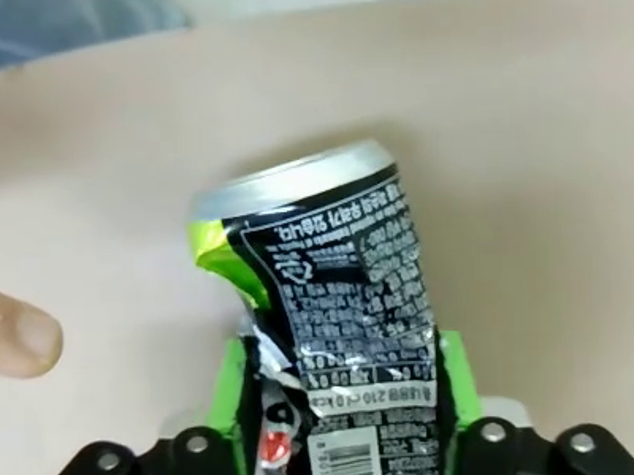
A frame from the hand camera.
- the dark crushed can at 339,298 depth (from camera): 12.0 centimeters.
- estimated depth of the surface at 176,471: 9.6 centimeters.
- nearer item, the surface at 148,433 vs the surface at 496,425: The surface at 496,425.
- the surface at 219,258 z distance from camera: 12.0 centimeters.
- Euclidean distance the surface at 11,186 to the dark crushed can at 339,298: 11.7 centimeters.
- the surface at 11,186 range from camera: 16.9 centimeters.
- which farther the surface at 124,393 or the surface at 16,32: The surface at 16,32.
